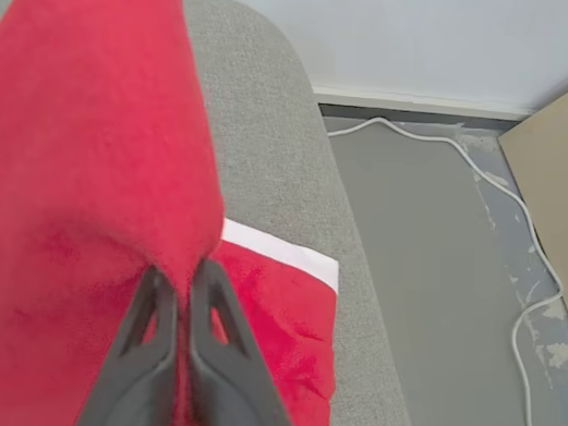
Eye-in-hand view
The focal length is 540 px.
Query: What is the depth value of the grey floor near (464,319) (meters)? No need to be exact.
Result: 0.76 m
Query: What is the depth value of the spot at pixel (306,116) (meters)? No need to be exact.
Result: 0.43 m
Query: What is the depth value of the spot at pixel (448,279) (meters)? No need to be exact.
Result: 0.78 m
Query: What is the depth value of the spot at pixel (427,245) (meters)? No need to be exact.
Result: 0.79 m
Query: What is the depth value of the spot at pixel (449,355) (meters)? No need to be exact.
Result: 0.72 m
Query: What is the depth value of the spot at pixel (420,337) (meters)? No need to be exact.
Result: 0.71 m
